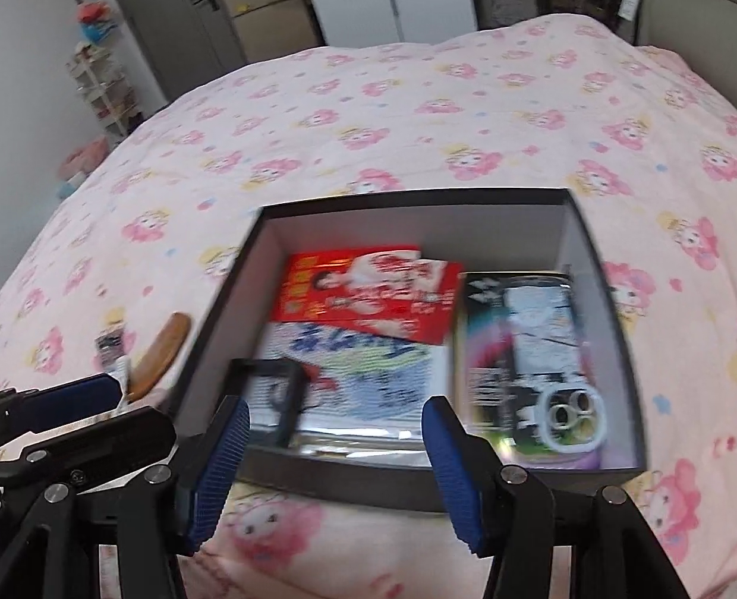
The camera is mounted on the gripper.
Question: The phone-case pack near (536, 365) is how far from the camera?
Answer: approximately 24.1 cm

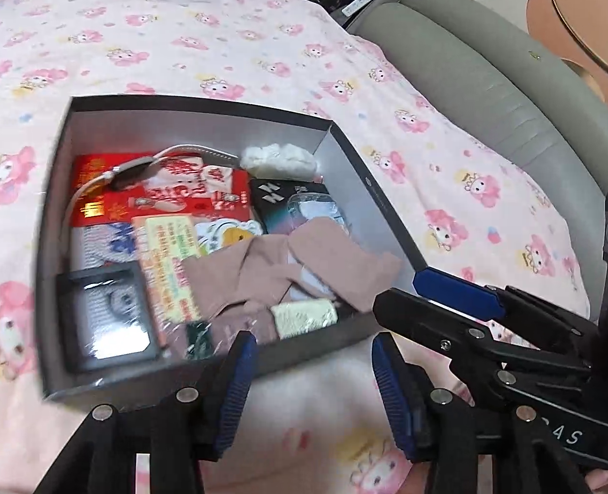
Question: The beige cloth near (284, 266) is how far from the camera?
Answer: approximately 24.3 cm

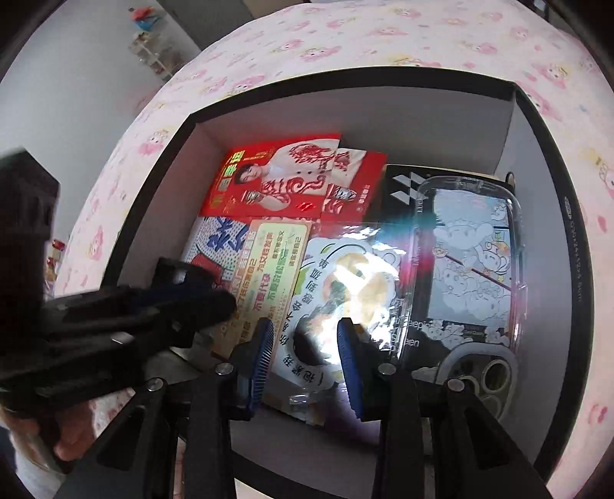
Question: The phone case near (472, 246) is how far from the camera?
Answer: approximately 10.8 cm

